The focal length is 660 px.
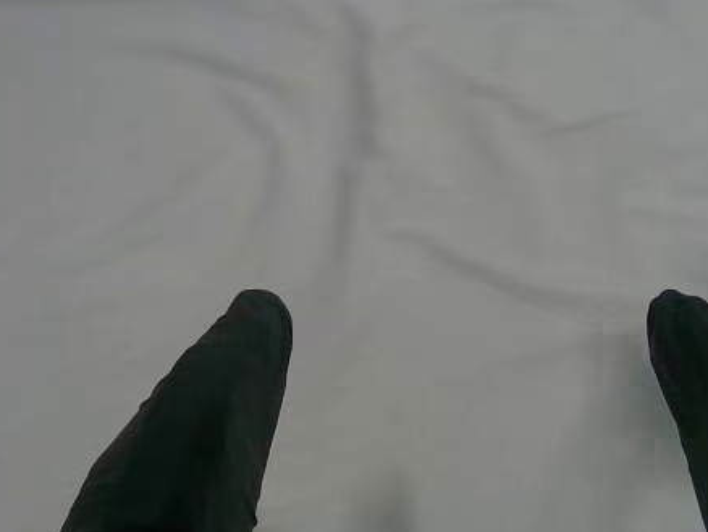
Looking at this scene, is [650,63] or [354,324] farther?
[650,63]

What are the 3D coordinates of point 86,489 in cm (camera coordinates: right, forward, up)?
(-2.8, 7.2, -2.4)

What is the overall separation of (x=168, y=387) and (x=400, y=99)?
41.6cm

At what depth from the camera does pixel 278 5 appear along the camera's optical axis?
55.1 centimetres

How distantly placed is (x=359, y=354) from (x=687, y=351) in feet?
0.934

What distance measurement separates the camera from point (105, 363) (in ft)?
1.304

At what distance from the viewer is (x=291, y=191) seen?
441mm

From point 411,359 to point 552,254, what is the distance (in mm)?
105

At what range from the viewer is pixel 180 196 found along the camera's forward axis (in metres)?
0.456

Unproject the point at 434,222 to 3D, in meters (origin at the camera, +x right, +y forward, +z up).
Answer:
(0.050, 0.408, 0.027)

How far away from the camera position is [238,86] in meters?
0.505

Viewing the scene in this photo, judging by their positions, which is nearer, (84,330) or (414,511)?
(414,511)

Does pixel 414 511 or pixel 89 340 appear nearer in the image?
pixel 414 511

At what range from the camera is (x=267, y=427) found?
92mm

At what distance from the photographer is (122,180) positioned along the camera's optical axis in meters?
0.474

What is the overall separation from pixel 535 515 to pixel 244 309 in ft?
0.856

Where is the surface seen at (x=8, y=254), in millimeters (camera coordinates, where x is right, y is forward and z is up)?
(-230, 456, 8)

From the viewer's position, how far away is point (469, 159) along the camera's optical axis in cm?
43.0

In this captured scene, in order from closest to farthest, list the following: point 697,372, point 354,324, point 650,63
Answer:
point 697,372
point 354,324
point 650,63

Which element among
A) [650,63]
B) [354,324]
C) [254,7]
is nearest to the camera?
[354,324]

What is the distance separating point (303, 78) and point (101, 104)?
0.160 metres

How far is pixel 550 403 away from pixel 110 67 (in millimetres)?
431

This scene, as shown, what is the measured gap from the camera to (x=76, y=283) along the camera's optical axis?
1.419 feet
